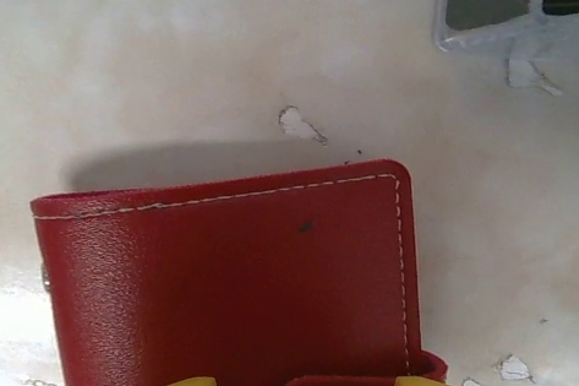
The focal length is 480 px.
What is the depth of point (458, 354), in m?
0.120
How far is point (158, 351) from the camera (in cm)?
9.3
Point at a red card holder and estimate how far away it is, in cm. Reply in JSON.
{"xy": [272, 286], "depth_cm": 9.3}
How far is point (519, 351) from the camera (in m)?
0.121
